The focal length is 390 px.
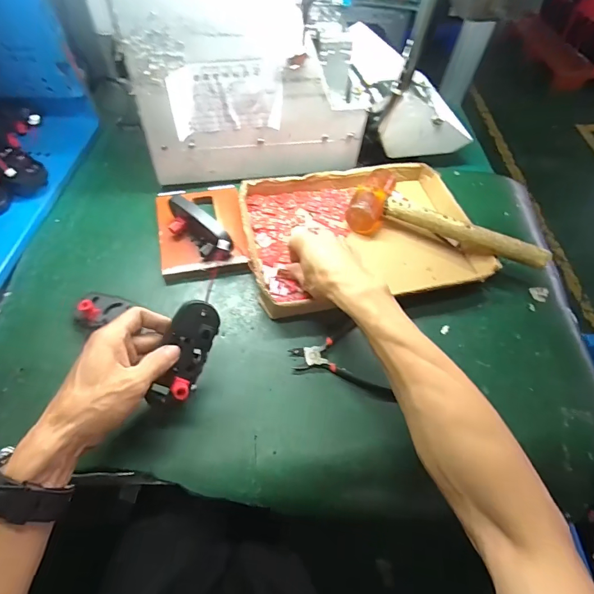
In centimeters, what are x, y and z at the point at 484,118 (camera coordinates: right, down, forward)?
(100.3, -95.5, 208.5)

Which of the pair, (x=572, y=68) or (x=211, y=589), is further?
(x=572, y=68)

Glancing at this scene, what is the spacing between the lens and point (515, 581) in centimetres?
26.8

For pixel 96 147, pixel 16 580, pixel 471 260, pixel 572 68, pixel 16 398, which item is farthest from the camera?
pixel 572 68

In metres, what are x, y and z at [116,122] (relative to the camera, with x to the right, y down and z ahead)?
(-0.322, -0.311, 0.697)

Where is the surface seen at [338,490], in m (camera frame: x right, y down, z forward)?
(0.043, 0.199, 0.402)

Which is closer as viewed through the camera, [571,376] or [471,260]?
[571,376]

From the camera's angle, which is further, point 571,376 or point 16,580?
point 571,376

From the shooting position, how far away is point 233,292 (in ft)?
1.73

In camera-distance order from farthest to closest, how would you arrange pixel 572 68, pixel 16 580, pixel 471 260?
1. pixel 572 68
2. pixel 471 260
3. pixel 16 580

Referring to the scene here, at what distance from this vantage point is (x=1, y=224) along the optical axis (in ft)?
1.78

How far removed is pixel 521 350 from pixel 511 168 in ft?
5.70

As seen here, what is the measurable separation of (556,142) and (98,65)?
193.2 centimetres

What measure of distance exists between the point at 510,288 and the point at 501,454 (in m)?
0.32

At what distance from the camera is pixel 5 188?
0.56 m

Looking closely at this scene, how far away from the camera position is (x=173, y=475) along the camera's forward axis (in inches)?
15.75

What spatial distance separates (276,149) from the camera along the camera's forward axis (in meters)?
0.59

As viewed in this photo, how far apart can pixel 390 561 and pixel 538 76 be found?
2.66m

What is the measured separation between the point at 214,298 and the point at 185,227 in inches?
4.53

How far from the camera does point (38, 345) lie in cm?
47.6

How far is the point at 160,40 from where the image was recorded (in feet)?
1.46

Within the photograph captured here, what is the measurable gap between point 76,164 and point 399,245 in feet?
1.73

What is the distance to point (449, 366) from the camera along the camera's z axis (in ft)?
1.18
